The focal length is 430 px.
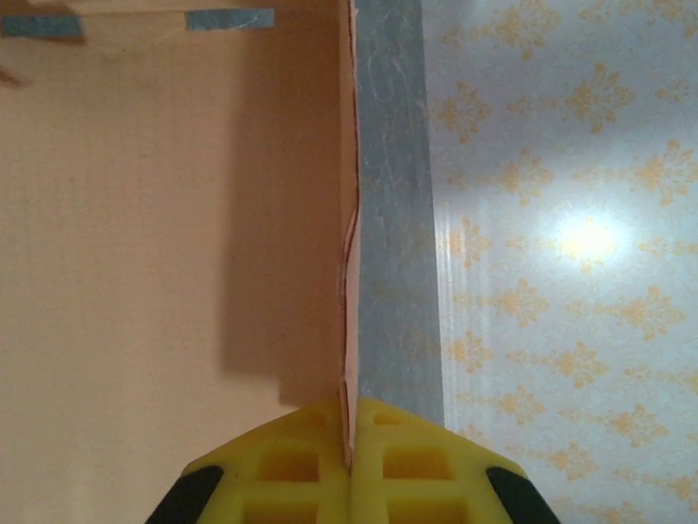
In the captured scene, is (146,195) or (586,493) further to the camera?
(586,493)

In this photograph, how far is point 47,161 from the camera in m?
0.09

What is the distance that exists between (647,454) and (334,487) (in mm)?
574

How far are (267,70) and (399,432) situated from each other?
0.08 metres

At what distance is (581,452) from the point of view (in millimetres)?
517

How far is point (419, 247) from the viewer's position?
1.466 ft

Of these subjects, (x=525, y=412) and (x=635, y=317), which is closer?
(x=635, y=317)

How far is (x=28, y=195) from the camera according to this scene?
0.302 feet

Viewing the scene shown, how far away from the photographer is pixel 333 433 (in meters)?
0.07

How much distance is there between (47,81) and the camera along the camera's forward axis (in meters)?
0.09

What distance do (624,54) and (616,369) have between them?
0.32m

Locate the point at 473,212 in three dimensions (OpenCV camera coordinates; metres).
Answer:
(0.134, -0.051, 0.473)

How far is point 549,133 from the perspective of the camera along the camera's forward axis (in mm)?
415

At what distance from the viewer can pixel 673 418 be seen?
45.6cm

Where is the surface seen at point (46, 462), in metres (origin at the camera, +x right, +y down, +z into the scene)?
(-0.071, 0.047, 0.097)

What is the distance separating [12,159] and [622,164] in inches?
17.79
